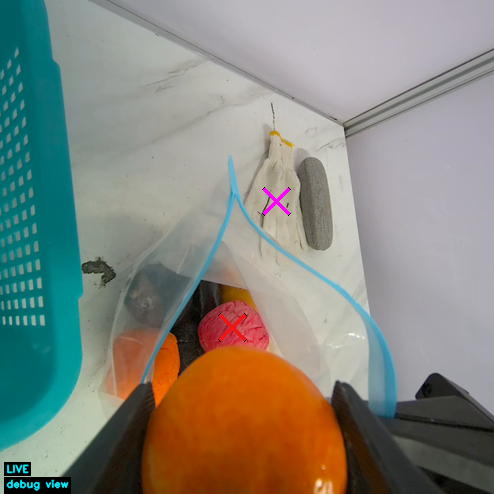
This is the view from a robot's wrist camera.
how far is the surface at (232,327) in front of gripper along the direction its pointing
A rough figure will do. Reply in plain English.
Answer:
The forward offset of the surface at (232,327) from the gripper's fingertips along the approach axis is 137 millimetres.
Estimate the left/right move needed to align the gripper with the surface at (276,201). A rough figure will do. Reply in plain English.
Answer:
The side-to-side move that centers the gripper on the surface at (276,201) is 58 millimetres right.
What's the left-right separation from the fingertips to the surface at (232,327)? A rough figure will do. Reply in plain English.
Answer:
Laterally, the surface at (232,327) lies away from the gripper tips by 8 millimetres left.
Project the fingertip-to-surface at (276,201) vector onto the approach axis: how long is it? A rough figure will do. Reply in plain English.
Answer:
The along-axis distance from the fingertips to the surface at (276,201) works out to 373 millimetres.
